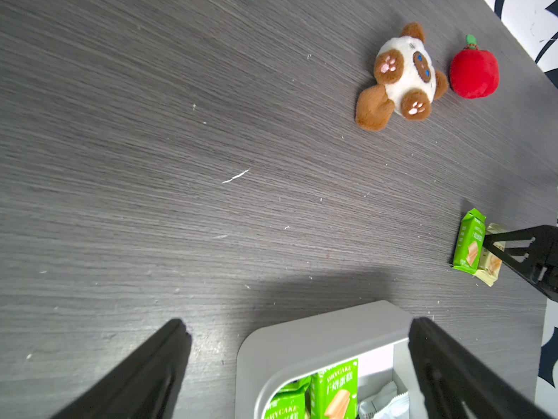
With the camera's leftward direction counted as positive, is the sideways correction the gripper needs to line up with the red plush apple near column 474, row 71 negative or positive?
[a] positive
[b] negative
b
Does the right side of the frame lie nearer to the red plush apple near column 474, row 71 than the left side does?
[a] no
[b] yes
b
